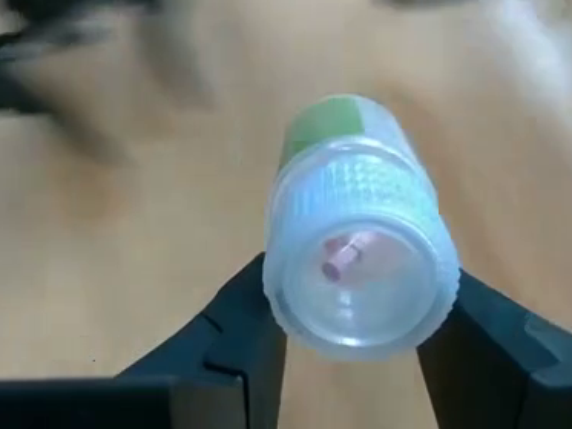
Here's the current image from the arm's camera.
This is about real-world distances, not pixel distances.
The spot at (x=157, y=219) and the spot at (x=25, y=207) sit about 8 centimetres from each other.
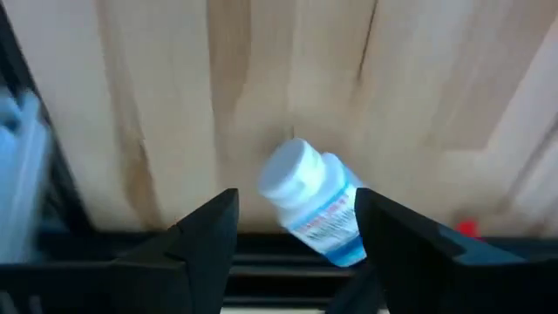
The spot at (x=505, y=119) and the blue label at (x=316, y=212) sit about 13 centimetres from each other.
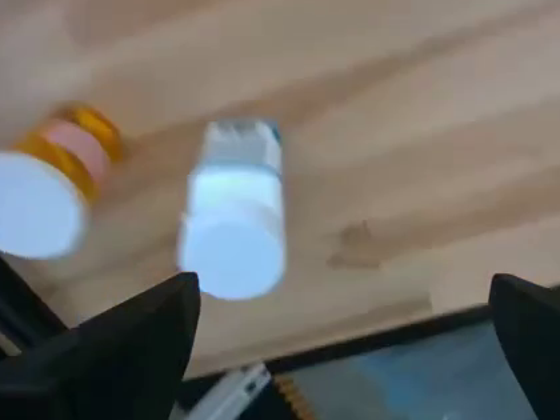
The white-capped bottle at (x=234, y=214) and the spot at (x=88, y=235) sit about 14 centimetres from each other.
